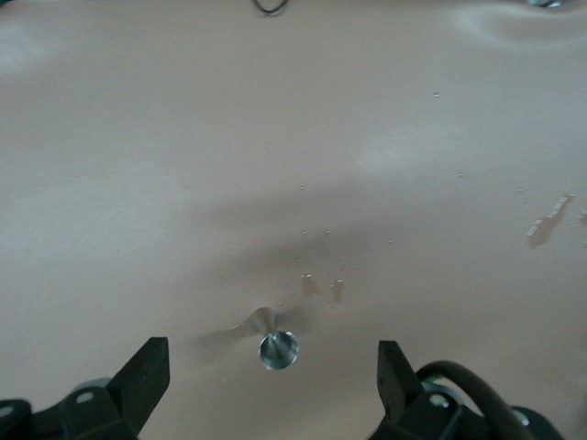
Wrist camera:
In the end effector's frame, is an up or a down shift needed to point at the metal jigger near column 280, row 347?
down
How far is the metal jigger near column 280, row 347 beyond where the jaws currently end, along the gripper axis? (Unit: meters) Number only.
0.256
